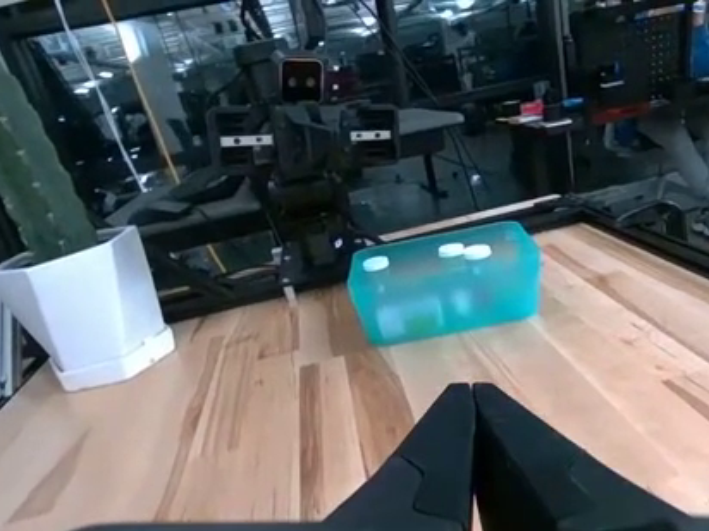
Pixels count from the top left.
Question: What is the maximum extent of the teal bin?
[1] 10 cm
[2] 17 cm
Answer: 2

